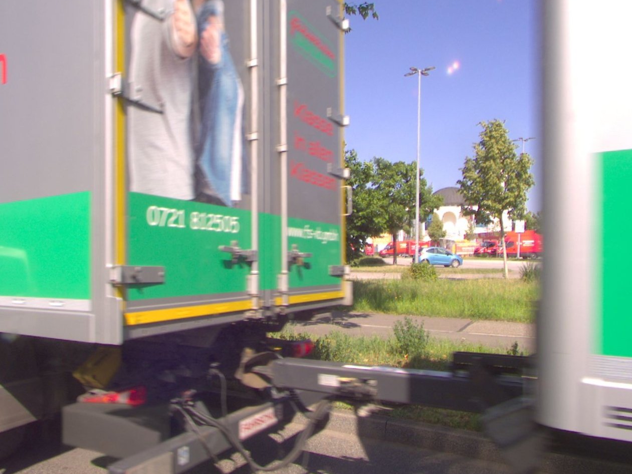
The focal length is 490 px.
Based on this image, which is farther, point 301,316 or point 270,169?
point 301,316

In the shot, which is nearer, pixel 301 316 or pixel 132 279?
pixel 132 279

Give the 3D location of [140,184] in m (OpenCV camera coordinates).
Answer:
(-0.74, -0.22, 2.03)

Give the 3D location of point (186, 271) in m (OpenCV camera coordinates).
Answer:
(-0.62, 0.16, 2.30)

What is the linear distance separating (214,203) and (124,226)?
793 millimetres

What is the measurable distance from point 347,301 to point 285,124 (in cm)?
168

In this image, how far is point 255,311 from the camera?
280cm

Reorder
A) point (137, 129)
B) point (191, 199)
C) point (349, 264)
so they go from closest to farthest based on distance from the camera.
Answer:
point (137, 129) → point (191, 199) → point (349, 264)

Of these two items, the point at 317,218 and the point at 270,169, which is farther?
the point at 317,218

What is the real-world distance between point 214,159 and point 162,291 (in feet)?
2.43

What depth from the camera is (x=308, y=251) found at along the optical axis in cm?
337

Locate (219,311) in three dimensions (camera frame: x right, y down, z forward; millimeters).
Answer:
(-508, 376, 2548)

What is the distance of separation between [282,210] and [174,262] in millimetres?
1028

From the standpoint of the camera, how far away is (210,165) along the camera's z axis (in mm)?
2491

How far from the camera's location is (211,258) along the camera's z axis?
247 cm

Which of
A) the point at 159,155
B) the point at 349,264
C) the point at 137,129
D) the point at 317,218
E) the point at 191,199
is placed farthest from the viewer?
the point at 349,264

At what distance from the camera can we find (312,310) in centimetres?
342

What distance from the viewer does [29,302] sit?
7.47 ft

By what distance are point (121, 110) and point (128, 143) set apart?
0.22 m

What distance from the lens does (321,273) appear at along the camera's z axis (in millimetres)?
3605

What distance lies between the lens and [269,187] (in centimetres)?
293

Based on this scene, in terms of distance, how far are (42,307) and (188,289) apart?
704mm

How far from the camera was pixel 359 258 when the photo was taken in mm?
4163
